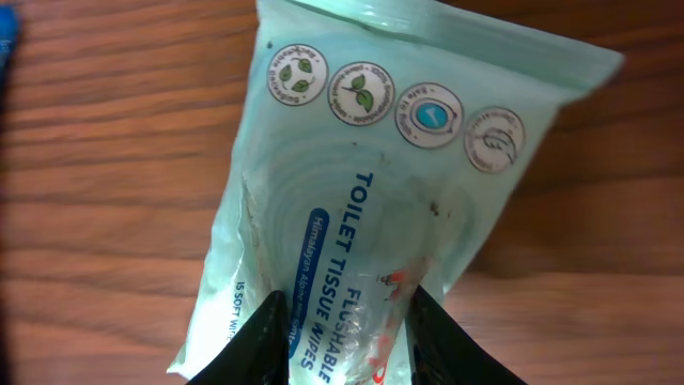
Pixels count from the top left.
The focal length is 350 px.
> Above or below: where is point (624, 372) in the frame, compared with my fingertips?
In the frame, point (624, 372) is below the fingertips.
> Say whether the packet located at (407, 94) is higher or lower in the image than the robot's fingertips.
In the image, the packet located at (407, 94) appears higher than the robot's fingertips.
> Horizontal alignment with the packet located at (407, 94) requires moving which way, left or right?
For the packet located at (407, 94), it's right.
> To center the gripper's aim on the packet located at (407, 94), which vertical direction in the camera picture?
Up, in its own frame.
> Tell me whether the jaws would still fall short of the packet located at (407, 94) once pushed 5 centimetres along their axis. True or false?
false
